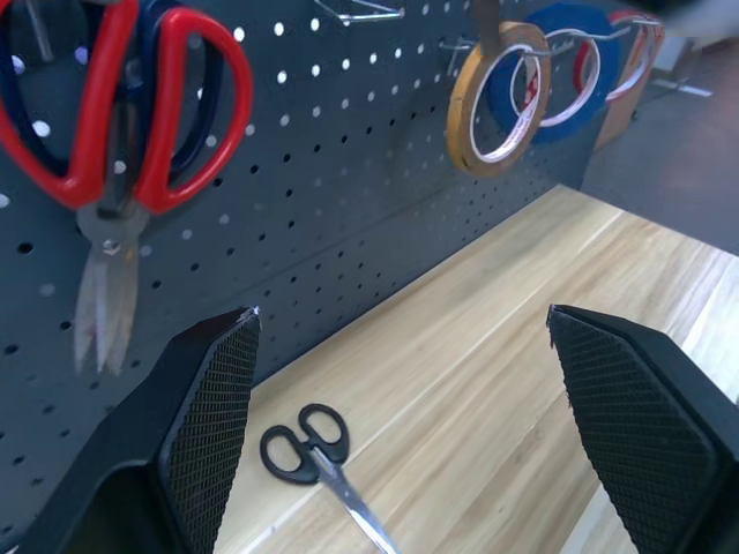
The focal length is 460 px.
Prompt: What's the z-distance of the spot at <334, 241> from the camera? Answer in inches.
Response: Close to 13.9 inches.

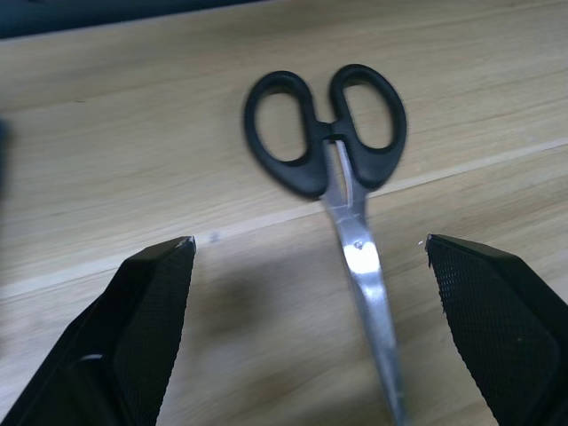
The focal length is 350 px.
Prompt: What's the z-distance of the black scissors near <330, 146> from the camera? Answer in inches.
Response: Close to 5.7 inches.

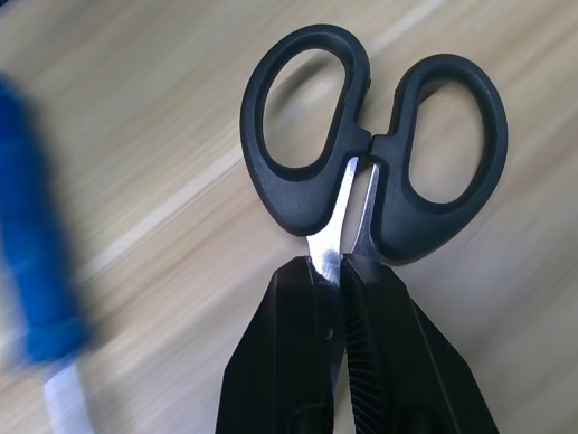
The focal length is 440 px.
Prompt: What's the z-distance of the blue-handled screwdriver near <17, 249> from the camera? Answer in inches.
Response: Close to 4.8 inches.

